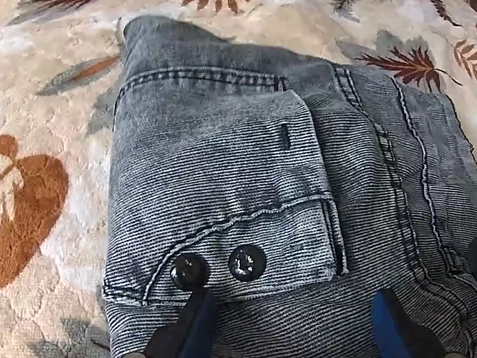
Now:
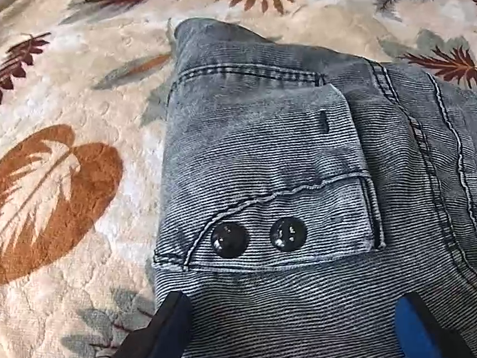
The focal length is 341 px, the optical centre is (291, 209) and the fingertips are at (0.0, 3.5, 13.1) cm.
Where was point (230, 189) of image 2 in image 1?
[187, 217]
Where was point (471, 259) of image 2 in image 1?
[433, 276]
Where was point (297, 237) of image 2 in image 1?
[256, 266]
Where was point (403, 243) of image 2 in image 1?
[365, 264]
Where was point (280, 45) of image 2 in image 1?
[236, 45]
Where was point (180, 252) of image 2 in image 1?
[137, 286]
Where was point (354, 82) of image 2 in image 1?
[316, 86]
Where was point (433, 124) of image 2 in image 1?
[397, 132]
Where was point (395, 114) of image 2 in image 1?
[359, 123]
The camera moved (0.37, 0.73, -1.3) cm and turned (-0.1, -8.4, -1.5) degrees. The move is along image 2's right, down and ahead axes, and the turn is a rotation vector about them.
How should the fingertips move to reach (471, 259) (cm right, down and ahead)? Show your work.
In image 1: (433, 276)
Lens distortion: too large to triangulate
Depth by eye ≈ 14.6 cm
Right of the camera ≈ 8.6 cm
Down from the camera ≈ 2.4 cm
Offset = (right, down, depth) - fingertips = (8.6, 2.4, 14.6) - (0.0, 3.5, 13.1) = (8.6, -1.1, 1.5) cm
Would closing now pinch that exact spot? no
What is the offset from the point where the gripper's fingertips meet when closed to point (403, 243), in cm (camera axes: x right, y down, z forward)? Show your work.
In image 1: (365, 264)
Lens distortion: too large to triangulate
Depth by eye ≈ 13.7 cm
Right of the camera ≈ 4.7 cm
Down from the camera ≈ 1.4 cm
Offset = (right, down, depth) - fingertips = (4.7, 1.4, 13.7) - (0.0, 3.5, 13.1) = (4.7, -2.1, 0.6) cm
Would closing now pinch that exact spot? no
